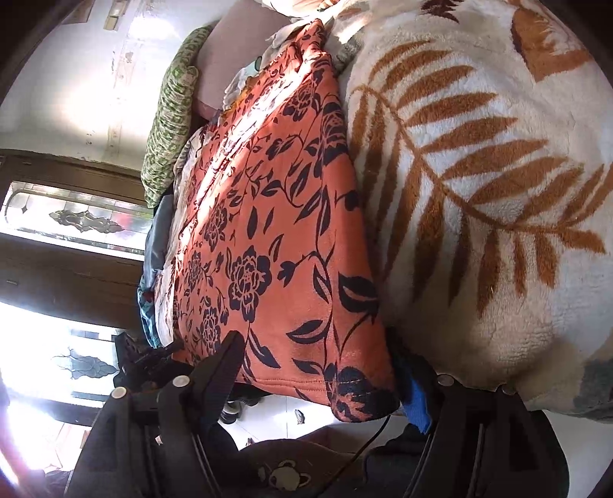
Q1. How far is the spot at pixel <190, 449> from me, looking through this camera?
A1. 4.3 cm from the camera.

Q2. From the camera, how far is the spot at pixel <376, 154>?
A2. 11.0 cm or so.

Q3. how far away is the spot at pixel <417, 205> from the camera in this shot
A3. Close to 9.4 cm.

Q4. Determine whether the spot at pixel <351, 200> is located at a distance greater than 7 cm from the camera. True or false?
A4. True

